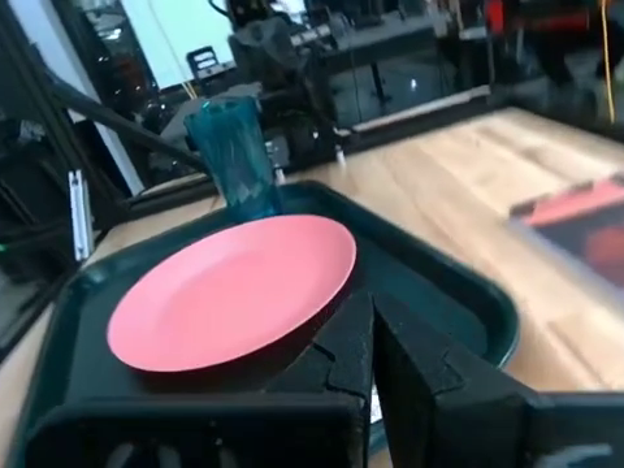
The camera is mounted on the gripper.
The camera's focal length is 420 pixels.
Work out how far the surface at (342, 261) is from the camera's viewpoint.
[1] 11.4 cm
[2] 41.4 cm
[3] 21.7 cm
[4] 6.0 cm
2
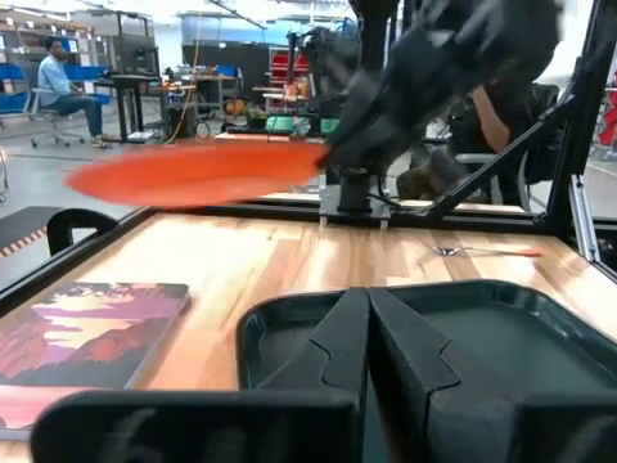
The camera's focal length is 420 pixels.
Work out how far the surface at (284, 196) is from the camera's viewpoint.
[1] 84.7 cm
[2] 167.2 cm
1
